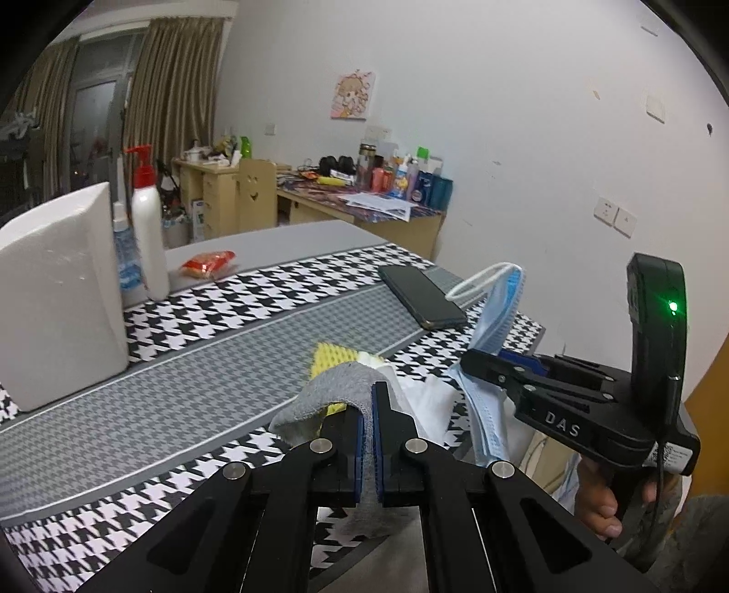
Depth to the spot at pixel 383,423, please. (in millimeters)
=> 90 mm, roughly.
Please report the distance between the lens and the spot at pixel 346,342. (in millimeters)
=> The spot at pixel 346,342 sits about 304 mm away.
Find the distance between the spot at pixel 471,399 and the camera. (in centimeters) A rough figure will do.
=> It's about 19 cm away.
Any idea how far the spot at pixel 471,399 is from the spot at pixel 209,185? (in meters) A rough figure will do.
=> Close to 2.01 m.
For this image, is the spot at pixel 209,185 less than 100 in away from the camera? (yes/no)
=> yes
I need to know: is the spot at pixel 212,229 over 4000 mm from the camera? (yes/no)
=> no
